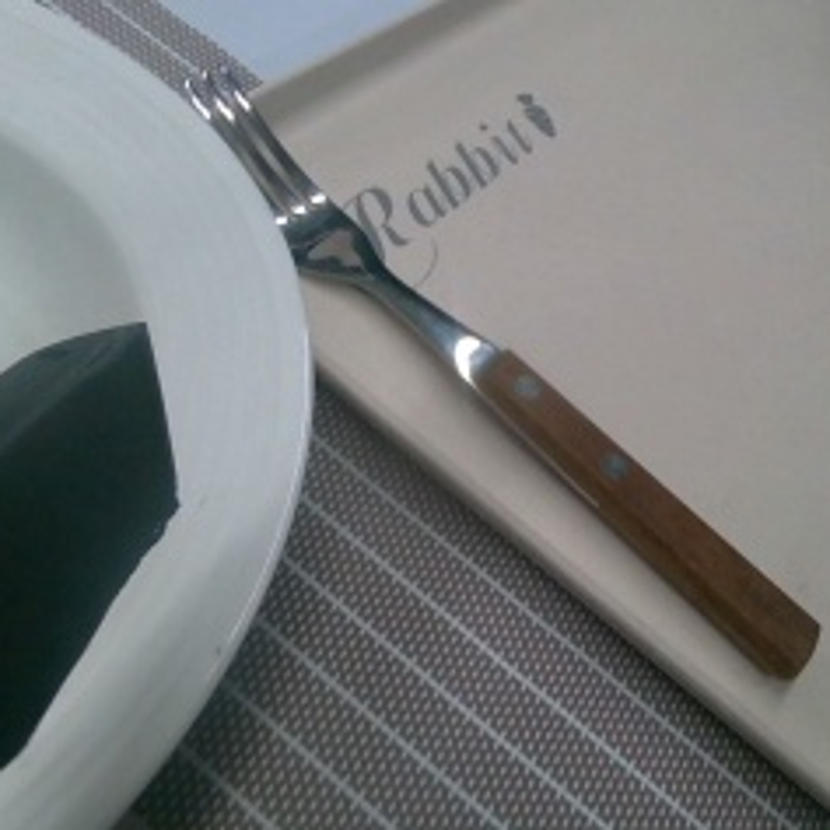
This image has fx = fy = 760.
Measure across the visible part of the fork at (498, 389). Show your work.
Real size ≈ 21.7 cm
Opposite edges: (187, 97), (797, 670)
Size in the image = √((797 - 187)² + (670 - 97)²) = 837 px
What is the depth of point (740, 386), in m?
0.21
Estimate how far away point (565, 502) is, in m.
0.18
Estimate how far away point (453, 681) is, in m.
0.16
